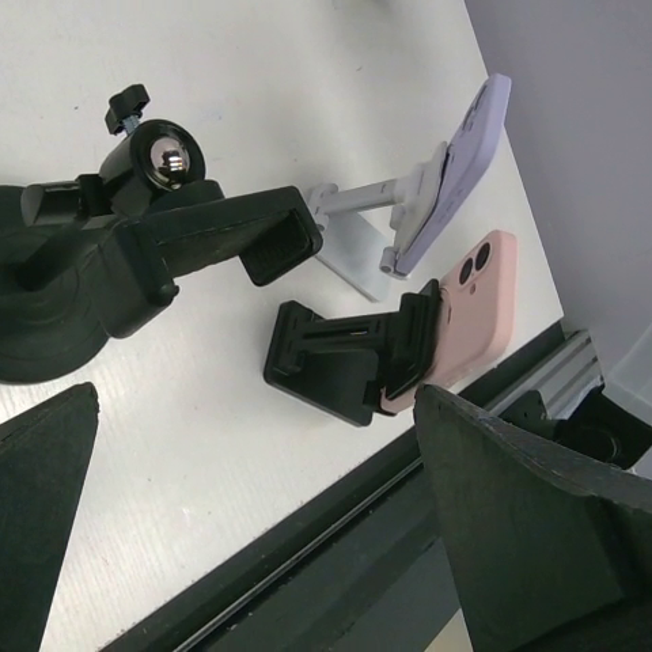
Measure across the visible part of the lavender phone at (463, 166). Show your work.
Physical span ≈ 13.5 cm
Edge pixels: (418, 263), (506, 76)
Apparent span = √((506 − 418)² + (263 − 76)²) = 207 px
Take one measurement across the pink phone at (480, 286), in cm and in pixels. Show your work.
Physical span ≈ 8.2 cm
Edge pixels: (461, 380), (492, 232)
Apparent span = √((492 − 461)² + (380 − 232)²) = 151 px
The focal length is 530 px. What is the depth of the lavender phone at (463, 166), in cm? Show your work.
Distance = focal length × physical span / apparent span = 530 × 13.5 / 207 = 34.6 cm
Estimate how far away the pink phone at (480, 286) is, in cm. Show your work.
Distance = focal length × physical span / apparent span = 530 × 8.2 / 151 = 28.8 cm
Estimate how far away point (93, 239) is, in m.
0.212
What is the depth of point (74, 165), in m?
0.332
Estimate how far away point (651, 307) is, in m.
0.698
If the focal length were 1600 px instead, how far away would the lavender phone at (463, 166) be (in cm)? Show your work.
Distance = focal length × physical span / apparent span = 1600 × 13.5 / 207 = 104.3 cm
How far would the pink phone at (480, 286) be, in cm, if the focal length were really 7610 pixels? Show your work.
Distance = focal length × physical span / apparent span = 7610 × 8.2 / 151 = 413.3 cm
